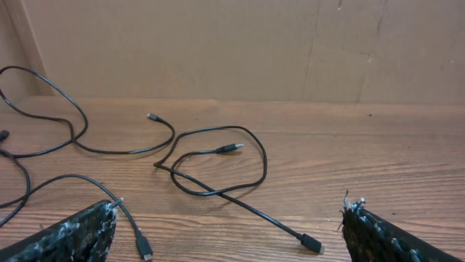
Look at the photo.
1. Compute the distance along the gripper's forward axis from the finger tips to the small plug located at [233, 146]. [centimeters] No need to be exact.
29 centimeters
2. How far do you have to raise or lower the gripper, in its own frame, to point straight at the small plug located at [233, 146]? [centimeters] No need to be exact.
14 centimeters down
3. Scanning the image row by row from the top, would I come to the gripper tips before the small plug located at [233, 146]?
no
